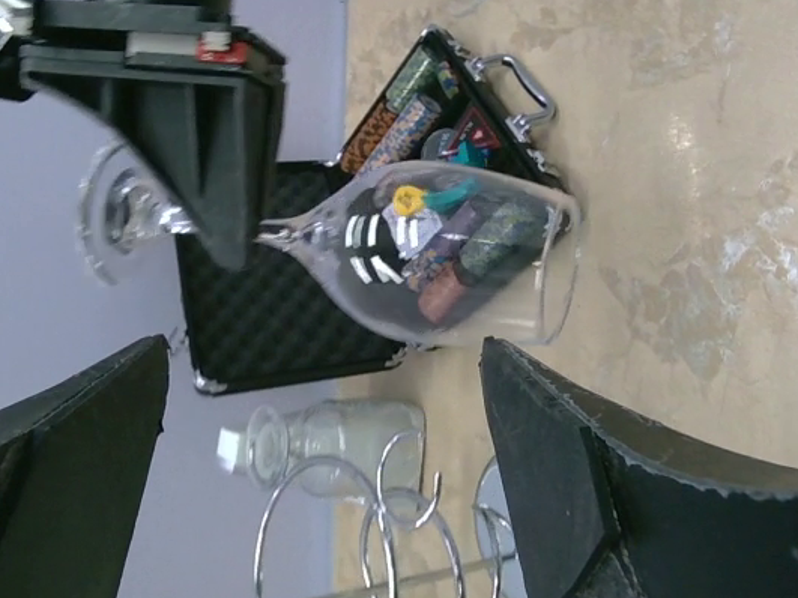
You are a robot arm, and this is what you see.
(1) Operator check: the poker chip case at <266, 329> left or right of TCP? Tell me briefly.
Solution: My answer: left.
(2) What is the depth value of the poker chip case at <266, 329>? Tell me briefly.
Solution: That's 57.8 cm.
